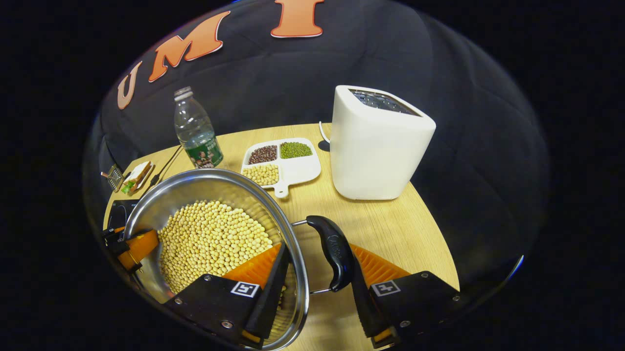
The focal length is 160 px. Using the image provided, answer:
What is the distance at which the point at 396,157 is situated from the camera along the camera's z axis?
0.586 feet

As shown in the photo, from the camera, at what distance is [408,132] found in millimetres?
152

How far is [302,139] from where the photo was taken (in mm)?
387

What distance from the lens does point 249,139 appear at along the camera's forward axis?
43.6 centimetres

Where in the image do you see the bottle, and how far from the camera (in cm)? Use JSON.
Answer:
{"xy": [198, 131], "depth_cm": 18.8}

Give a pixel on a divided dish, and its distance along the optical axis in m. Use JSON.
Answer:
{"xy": [283, 164], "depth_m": 0.308}

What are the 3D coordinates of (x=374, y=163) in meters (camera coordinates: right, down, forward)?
(0.079, -0.018, 0.190)

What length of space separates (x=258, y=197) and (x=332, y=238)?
0.298 ft

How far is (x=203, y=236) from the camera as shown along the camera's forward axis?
6.43 inches

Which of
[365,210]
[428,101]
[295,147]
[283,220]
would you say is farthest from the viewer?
[428,101]

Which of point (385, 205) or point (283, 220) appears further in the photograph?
point (385, 205)

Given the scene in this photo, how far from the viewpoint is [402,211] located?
0.23m

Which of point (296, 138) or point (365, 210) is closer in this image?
point (365, 210)

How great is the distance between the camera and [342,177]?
0.23m

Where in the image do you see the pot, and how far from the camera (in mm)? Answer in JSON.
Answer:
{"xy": [215, 229], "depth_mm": 175}

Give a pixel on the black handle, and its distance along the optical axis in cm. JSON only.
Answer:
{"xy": [335, 254], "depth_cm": 11.4}

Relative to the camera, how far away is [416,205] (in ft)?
0.78

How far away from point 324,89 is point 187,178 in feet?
1.65

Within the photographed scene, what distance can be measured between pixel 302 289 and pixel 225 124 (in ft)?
2.00

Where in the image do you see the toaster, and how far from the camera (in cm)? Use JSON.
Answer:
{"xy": [379, 143], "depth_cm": 16.9}

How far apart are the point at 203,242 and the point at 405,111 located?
363 millimetres

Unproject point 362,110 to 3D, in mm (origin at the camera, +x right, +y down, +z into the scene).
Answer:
(54, -80, 153)
